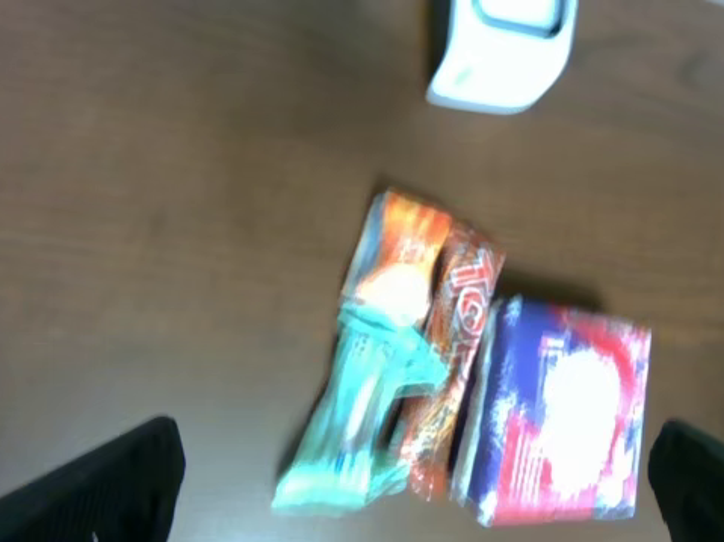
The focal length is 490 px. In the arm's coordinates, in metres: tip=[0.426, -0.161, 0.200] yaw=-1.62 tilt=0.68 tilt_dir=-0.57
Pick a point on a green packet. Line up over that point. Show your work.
Green packet: pixel (343, 473)
Spot straight below the gripper: (272, 366)
Offset right in the picture ≈ 0.038 m
Offset up in the picture ≈ -0.059 m
Picture right, in the arm's axes = (cos(yaw), sin(yaw)) = (cos(-1.62), sin(-1.62)) = (-0.049, -0.999)
Picture up, in the arm's axes = (-sin(yaw), cos(yaw)) = (0.999, -0.049)
Move = offset right × picture right + offset up × picture up = 0.038 × (-0.049, -0.999) + (-0.059) × (0.999, -0.049) = (-0.061, -0.035) m
Target = tip + move = (0.426, -0.161) + (-0.061, -0.035) = (0.365, -0.196) m
Distance to move = √((-0.061)² + (-0.035)²) = 0.070 m
Already lined up (within 0.02 m)? 0.070 ≥ 0.02, so no
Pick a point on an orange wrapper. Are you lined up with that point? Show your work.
Orange wrapper: pixel (475, 258)
Spot straight below the gripper: (272, 366)
Offset right in the picture ≈ 0.133 m
Offset up in the picture ≈ 0.075 m
Picture right, in the arm's axes = (cos(yaw), sin(yaw)) = (cos(-1.62), sin(-1.62)) = (-0.049, -0.999)
Picture up, in the arm's axes = (-sin(yaw), cos(yaw)) = (0.999, -0.049)
Move = offset right × picture right + offset up × picture up = 0.133 × (-0.049, -0.999) + 0.075 × (0.999, -0.049) = (0.068, -0.137) m
Target = tip + move = (0.426, -0.161) + (0.068, -0.137) = (0.494, -0.298) m
Distance to move = √(0.068² + (-0.137)²) = 0.153 m
Lined up (within 0.02 m)? 0.153 ≥ 0.02, so no
